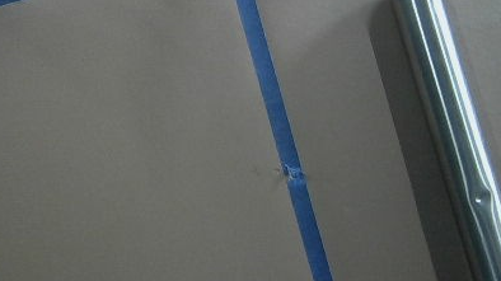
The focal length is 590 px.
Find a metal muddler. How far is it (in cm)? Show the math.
Location: (460, 154)
Edge pixels: (445, 180), (492, 166)
Span in pixels = sqrt((492 - 445)**2 + (180 - 166)**2) = 49 px
Physical span ~ 2.4 cm
Distance from the camera = focal length * physical span / span in pixels = 590 * 2.4 / 49 = 28.9 cm
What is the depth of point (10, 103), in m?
0.314
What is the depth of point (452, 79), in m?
0.298
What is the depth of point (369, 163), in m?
0.317
